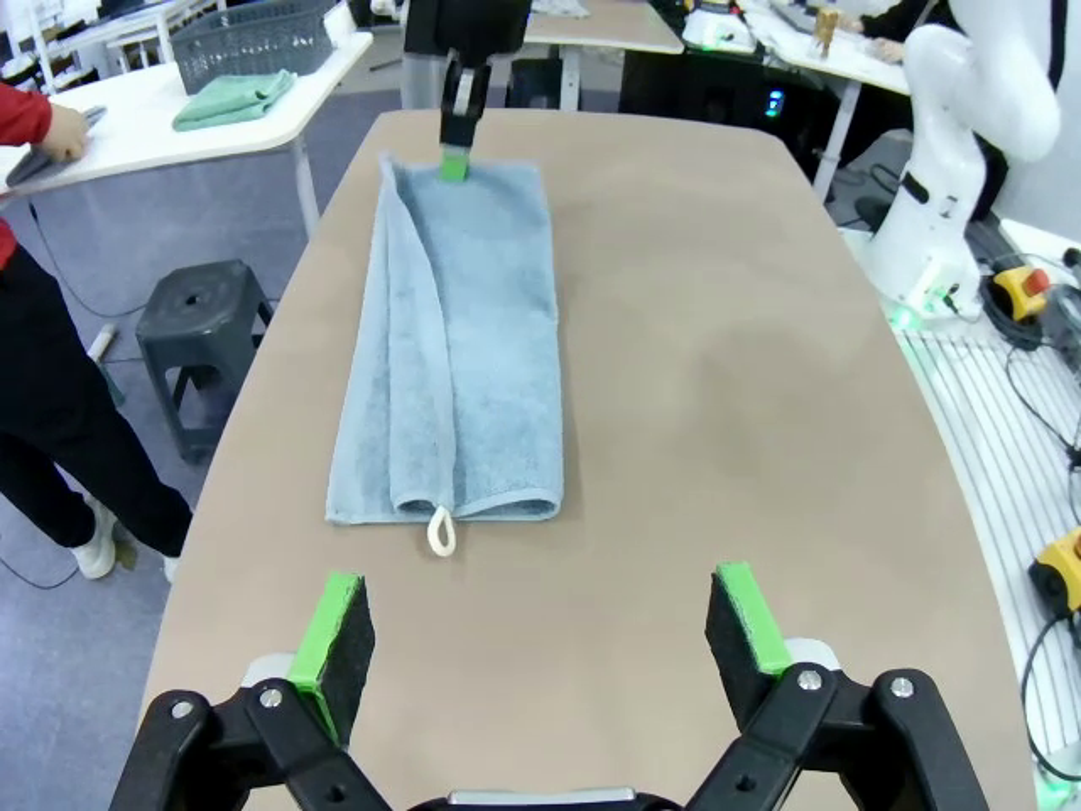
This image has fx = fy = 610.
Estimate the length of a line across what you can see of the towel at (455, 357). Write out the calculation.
Physical size ~ 16.5 cm
Edge pixels: (355, 351), (557, 364)
Apparent size = sqrt((557 - 355)**2 + (364 - 351)**2) = 202 px
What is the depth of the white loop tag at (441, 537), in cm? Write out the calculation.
Physical size ~ 3.2 cm
Edge pixels: (441, 507), (441, 556)
Apparent size = 556 - 507 = 49 px
Distance from the camera = focal length * physical size / apparent size = 610 * 3.2 / 49 = 39.8 cm
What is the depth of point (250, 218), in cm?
221.6
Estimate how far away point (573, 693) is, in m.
0.33
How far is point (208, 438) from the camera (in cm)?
144.6
